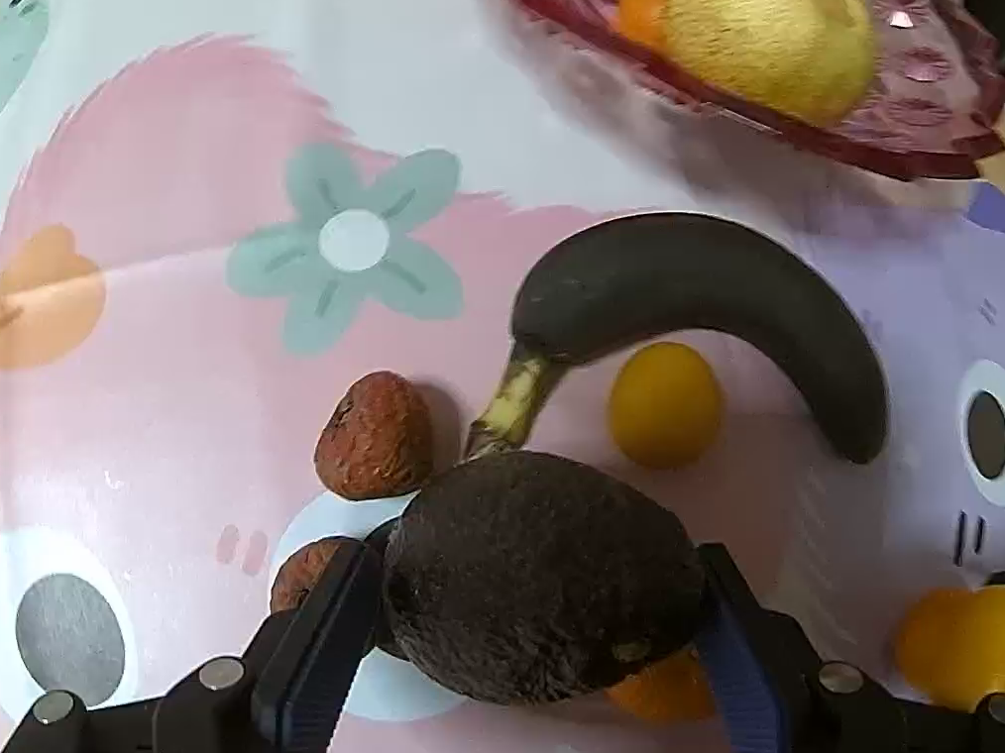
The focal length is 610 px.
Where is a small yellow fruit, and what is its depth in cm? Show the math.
Location: (664, 403)
Endpoints: (665, 341), (665, 468)
Span in pixels = 468 − 341 = 127 px
True span ≈ 3.4 cm
Depth = focal length × true span ÷ span in pixels = 610 × 3.4 ÷ 127 = 16.3 cm
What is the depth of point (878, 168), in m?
0.141
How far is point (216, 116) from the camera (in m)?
0.178
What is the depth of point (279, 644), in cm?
8.5
